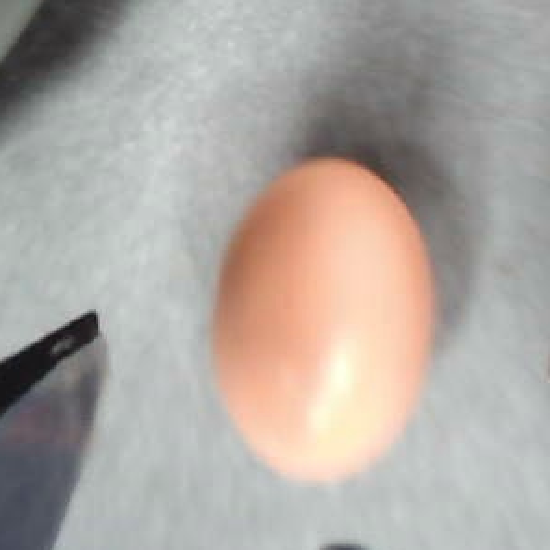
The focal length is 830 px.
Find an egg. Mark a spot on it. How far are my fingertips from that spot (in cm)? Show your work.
Where the fingertips would meet: at (330, 334), depth ≈ 13.4 cm
Egg: at (325, 317), depth ≈ 15.2 cm
Forward = object depth - fingertip depth = 15.2 - 13.4 = 1.8 cm
Right of the fingertips ≈ -0.1 cm
Down from the fingertips ≈ 0.0 cm
Straight-line distance = sqrt(forward^2 + right^2 + down^2) = sqrt(1.8^2 + (-0.1)^2 + 0.0^2) = 1.8 cm
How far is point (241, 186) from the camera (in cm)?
19.0
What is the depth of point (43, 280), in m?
0.193
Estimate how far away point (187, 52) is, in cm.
19.2
